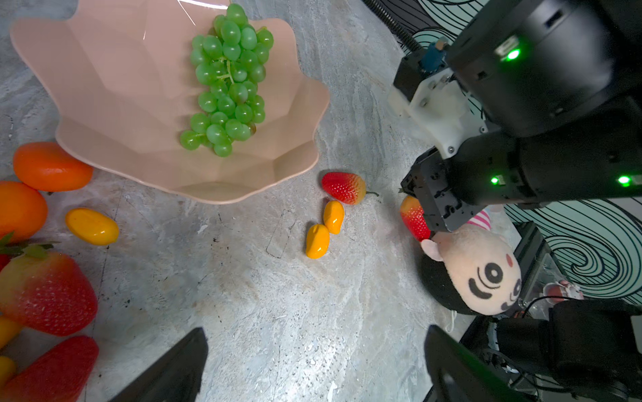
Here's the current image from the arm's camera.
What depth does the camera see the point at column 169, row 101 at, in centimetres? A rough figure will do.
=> Approx. 25 cm.
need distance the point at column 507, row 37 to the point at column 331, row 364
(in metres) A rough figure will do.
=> Approx. 0.27 m.
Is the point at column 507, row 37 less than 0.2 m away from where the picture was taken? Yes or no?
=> Yes.
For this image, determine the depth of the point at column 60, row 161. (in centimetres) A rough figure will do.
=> Approx. 17 cm.
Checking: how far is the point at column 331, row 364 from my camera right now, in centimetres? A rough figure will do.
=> Approx. 24 cm.
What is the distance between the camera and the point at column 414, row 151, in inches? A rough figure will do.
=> Approx. 17 in.
